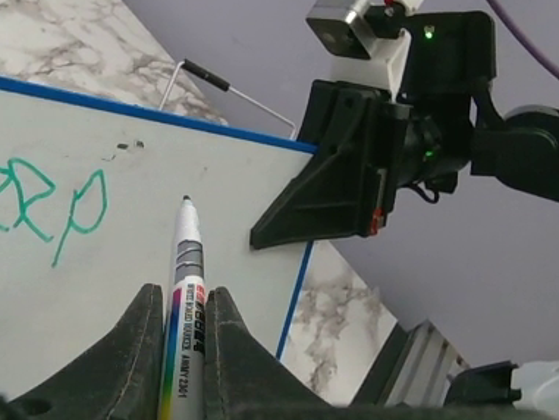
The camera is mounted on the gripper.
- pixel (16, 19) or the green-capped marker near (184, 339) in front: The green-capped marker near (184, 339)
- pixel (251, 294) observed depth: 397 millimetres
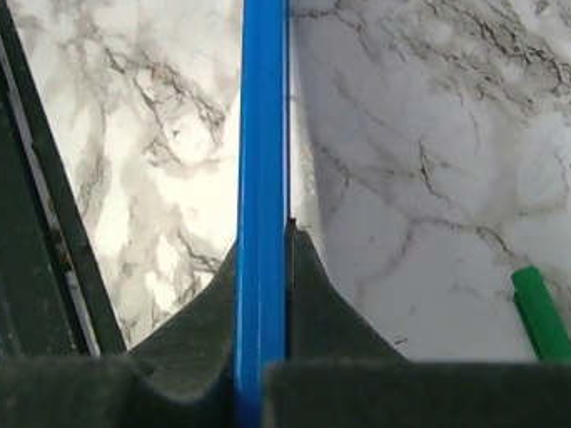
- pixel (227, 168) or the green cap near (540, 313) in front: The green cap near (540, 313)
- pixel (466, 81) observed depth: 288 millimetres
